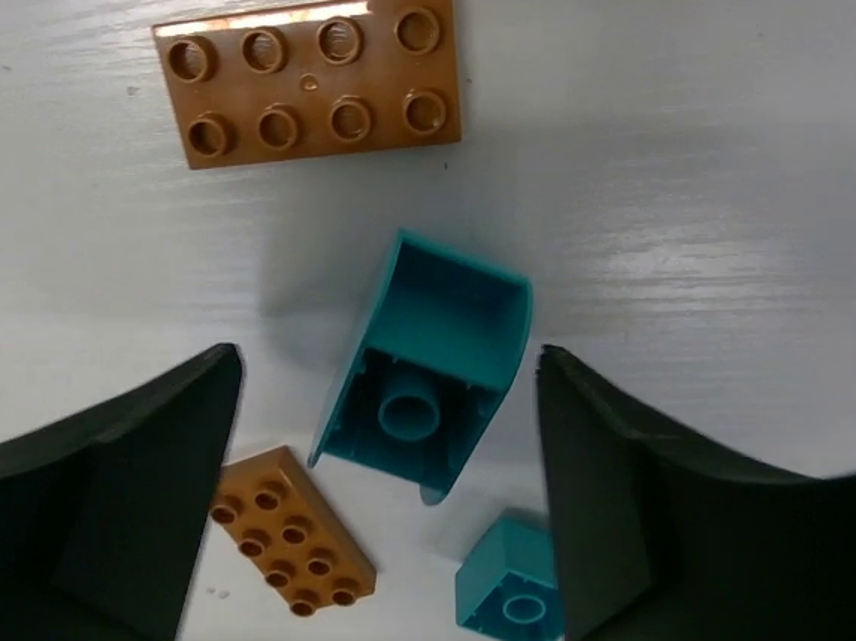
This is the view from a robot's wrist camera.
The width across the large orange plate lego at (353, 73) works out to 3.0 centimetres.
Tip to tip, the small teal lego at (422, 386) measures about 5.0 centimetres.
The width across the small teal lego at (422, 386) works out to 3.2 centimetres.
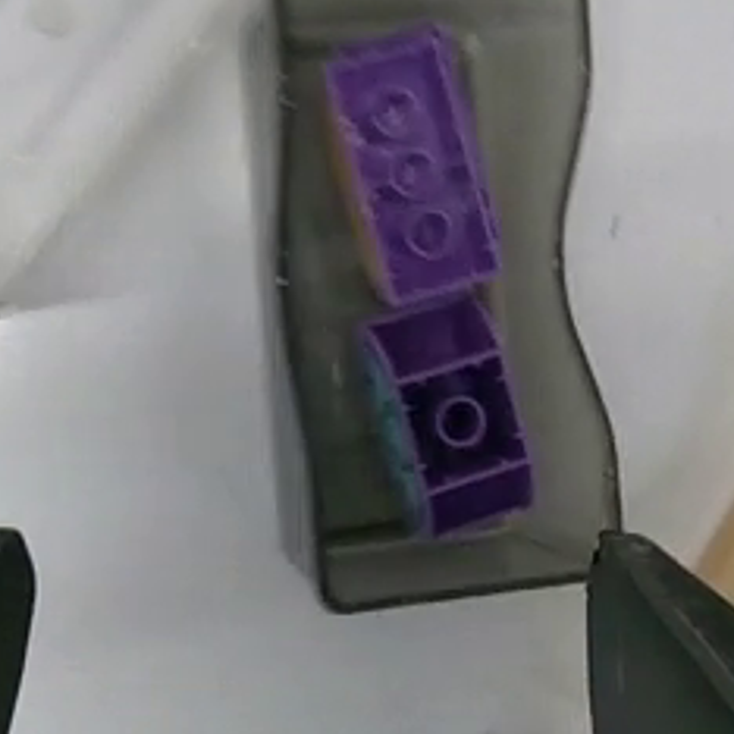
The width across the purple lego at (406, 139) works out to 3.7 centimetres.
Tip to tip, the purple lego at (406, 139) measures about 6.6 centimetres.
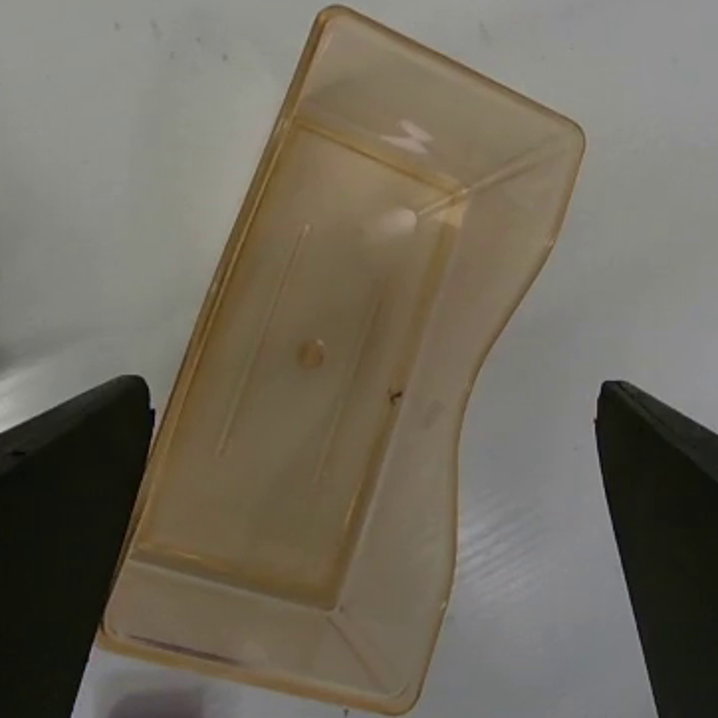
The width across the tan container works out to 8.3 centimetres.
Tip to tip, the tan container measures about 15.9 centimetres.
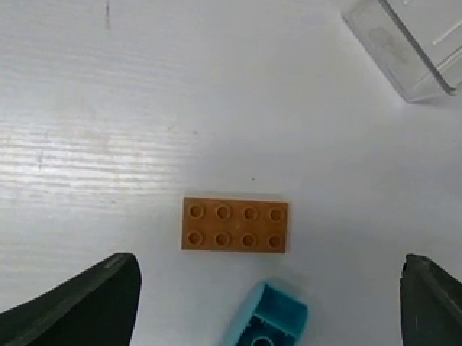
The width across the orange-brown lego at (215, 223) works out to 3.0 centimetres.
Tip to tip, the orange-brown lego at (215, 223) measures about 6.4 centimetres.
